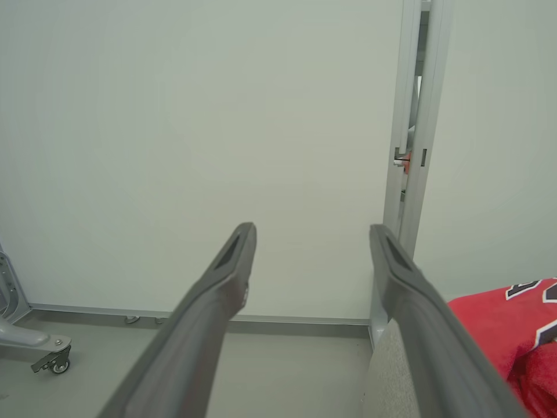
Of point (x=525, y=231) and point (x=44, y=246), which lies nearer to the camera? point (x=525, y=231)
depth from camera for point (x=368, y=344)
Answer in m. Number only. 0.701
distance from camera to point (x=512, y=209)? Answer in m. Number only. 0.540
